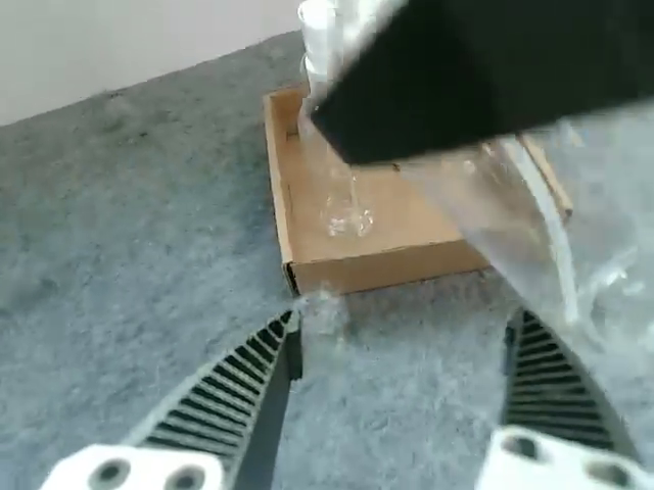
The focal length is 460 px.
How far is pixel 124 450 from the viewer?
76 millimetres

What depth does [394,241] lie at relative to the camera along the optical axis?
28.8 cm

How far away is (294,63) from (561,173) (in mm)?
240

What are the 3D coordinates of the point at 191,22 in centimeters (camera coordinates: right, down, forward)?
(-11.7, -19.2, 40.2)

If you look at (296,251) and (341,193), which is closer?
(296,251)

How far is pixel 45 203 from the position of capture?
342 millimetres

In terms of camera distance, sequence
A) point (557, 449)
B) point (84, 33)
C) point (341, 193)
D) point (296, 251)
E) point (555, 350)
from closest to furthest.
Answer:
1. point (557, 449)
2. point (555, 350)
3. point (296, 251)
4. point (341, 193)
5. point (84, 33)

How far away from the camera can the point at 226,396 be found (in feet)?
0.307

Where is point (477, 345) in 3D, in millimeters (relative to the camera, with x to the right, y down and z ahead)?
(80, 54, 246)

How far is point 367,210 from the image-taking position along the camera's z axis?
30.4 cm

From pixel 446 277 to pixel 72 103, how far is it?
0.359 meters

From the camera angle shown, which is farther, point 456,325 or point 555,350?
point 456,325

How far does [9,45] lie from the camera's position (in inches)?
14.20

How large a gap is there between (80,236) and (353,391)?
0.711ft

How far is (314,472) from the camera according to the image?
8.63 inches

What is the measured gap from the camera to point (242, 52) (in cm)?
43.1

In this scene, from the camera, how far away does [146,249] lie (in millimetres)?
307

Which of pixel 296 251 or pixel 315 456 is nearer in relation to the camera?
pixel 315 456

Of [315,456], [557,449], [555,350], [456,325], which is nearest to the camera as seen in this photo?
[557,449]

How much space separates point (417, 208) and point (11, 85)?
0.348m

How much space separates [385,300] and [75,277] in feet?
0.657

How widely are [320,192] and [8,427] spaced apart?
22.5cm

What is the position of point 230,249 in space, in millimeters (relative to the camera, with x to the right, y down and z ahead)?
(-63, 3, 300)
